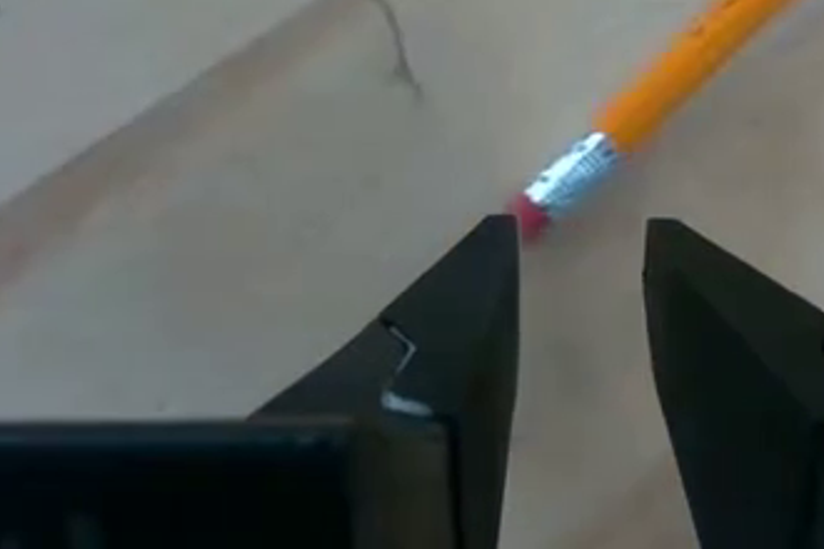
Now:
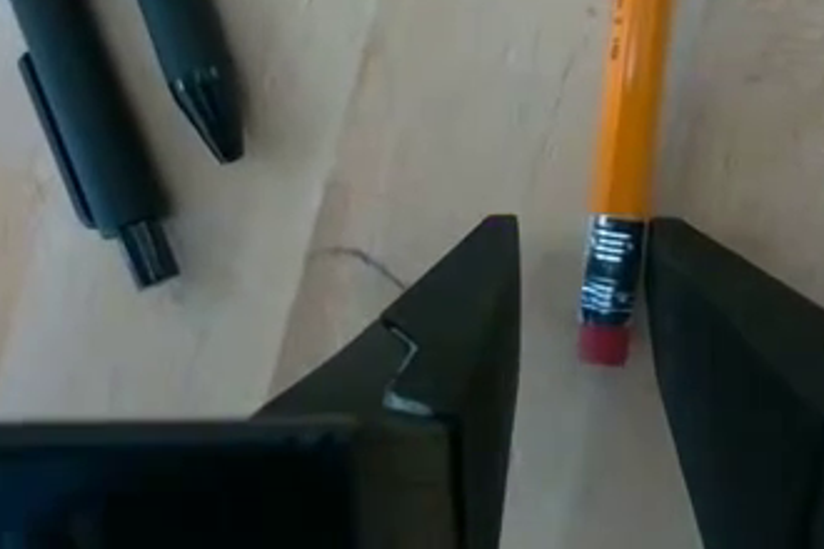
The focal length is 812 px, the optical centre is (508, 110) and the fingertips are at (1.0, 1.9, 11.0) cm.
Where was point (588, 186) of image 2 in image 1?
[598, 101]
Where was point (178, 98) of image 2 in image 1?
out of view
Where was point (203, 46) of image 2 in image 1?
out of view
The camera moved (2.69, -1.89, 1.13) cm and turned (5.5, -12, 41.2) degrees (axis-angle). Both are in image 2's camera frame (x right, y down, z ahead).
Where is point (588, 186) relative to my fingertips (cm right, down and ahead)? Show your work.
In image 1: (598, 101)
Lens distortion: small
Corrected for the turn = (598, 101) rotated by (-5.5, 12, -41.2) degrees = (760, 54)
Parallax in x = 760 - 588 = 172 px
Pixels from centre = 760 - 508 = 252 px
Depth = (focal length * move right - pixels from centre * move ahead) / parallax = (812 * 2.69 - 252 * 1.13) / 172 = (2184.28 - 284.76) / 172 = 1899.52 / 172 = 11.0 cm
Right of the camera = (x - centre x) * depth / focal length = (588 - 508) * 11.0 / 812 = 1.1 cm
Down from the camera = (y - centre y) * depth / focal length = (186 - 110) * 11.0 / 812 = 1.0 cm
Offset = (right, down, depth) - fingertips = (1.1, 1.0, 11.0) - (1.0, 1.9, 11.0) = (0.1, -0.9, 0.0) cm
Between the fingers? yes
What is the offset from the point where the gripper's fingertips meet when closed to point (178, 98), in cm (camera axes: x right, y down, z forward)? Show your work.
In image 1: out of view, so can't triangulate
Depth: about 11.8 cm
Right of the camera = (x - centre x) * depth / focal length = (178 - 508) * 11.8 / 812 = -4.8 cm
Down from the camera = (y - centre y) * depth / focal length = (98 - 110) * 11.8 / 812 = -0.2 cm
Offset = (right, down, depth) - fingertips = (-4.8, -0.2, 11.8) - (1.0, 1.9, 11.0) = (-5.8, -2.1, 0.8) cm
Between the fingers? no
